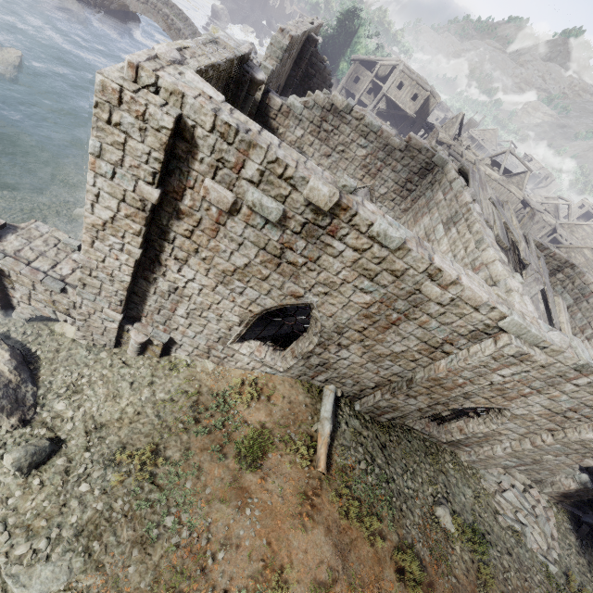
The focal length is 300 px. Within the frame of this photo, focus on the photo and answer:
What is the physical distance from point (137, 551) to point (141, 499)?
1.02 metres

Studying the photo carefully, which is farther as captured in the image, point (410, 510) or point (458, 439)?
point (458, 439)

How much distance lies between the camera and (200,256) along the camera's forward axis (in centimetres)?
717

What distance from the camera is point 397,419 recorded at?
37.2 feet

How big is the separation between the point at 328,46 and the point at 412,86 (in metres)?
19.1

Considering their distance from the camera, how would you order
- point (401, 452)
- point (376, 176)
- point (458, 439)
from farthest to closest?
1. point (376, 176)
2. point (458, 439)
3. point (401, 452)

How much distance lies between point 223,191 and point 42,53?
31685 millimetres

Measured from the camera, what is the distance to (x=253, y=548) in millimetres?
6863

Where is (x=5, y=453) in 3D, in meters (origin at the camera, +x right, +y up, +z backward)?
(-7.14, -3.85, -7.27)

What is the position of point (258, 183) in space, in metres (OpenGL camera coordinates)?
(-0.72, 2.17, -5.72)

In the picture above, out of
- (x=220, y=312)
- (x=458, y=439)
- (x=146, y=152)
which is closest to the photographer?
(x=146, y=152)

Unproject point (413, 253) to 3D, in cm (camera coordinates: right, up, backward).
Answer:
(244, 90, -616)

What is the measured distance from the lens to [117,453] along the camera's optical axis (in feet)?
25.6

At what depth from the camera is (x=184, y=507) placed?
7.41 meters

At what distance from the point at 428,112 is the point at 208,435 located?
47.5m

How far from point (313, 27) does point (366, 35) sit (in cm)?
3544

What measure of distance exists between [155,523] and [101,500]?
1.50m

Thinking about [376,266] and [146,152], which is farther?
[376,266]

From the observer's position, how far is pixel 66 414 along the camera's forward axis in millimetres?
8508

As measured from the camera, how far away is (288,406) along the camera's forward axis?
374 inches

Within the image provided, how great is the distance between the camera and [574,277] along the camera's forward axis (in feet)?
53.5

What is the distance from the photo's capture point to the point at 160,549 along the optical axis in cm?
680

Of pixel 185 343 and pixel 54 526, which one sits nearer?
pixel 54 526
